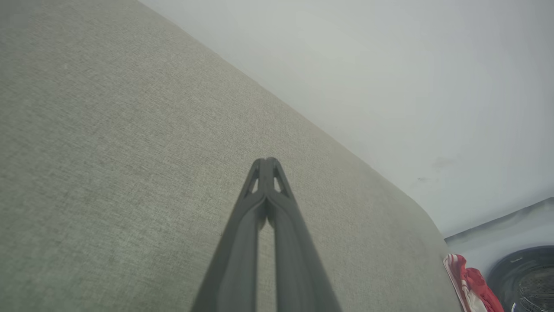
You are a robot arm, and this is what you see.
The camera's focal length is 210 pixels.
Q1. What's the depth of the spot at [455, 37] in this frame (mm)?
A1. Somewhere near 546 mm.

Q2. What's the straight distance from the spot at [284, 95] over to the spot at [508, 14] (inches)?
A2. About 24.5 in, straight-line.

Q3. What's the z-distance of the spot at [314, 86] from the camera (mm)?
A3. I'd say 643 mm.

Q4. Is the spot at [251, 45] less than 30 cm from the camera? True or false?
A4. false

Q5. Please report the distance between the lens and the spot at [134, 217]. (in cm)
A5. Estimated at 15.4 cm.

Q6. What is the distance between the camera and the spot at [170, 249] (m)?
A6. Maybe 0.157 m.

